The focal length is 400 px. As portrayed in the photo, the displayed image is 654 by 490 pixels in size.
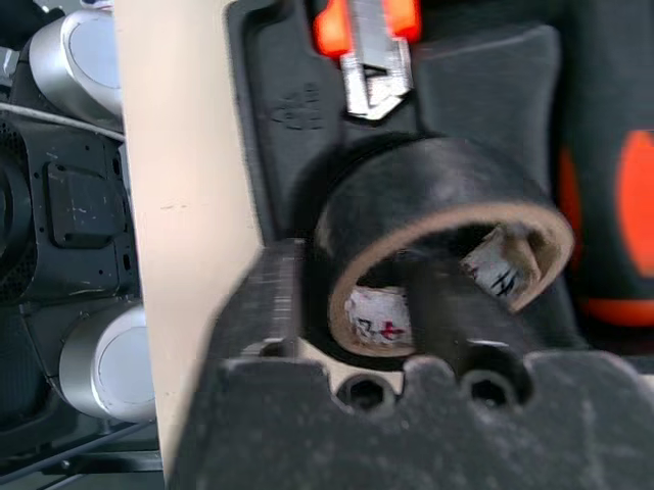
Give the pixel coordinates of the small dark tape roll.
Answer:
(440,194)

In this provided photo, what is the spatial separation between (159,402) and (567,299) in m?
0.137

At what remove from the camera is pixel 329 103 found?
10.5 centimetres

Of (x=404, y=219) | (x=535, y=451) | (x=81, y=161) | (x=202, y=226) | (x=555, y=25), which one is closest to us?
(x=535, y=451)

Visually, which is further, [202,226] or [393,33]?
[202,226]

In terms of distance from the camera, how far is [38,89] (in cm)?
31.4

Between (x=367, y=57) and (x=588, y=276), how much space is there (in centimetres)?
7.7

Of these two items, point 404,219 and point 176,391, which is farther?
point 176,391

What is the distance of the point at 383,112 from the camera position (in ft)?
0.338

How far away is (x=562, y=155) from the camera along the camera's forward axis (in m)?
0.097

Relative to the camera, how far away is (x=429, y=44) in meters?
0.103

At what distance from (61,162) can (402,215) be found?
279 mm

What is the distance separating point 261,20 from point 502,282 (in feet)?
0.297

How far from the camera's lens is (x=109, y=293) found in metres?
0.330

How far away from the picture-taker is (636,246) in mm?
90

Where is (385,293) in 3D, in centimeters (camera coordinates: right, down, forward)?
(1.6, 1.4, 10.5)

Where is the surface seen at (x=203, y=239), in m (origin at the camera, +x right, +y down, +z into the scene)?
(-0.042, 0.000, 0.143)

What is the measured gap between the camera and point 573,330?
10.0cm
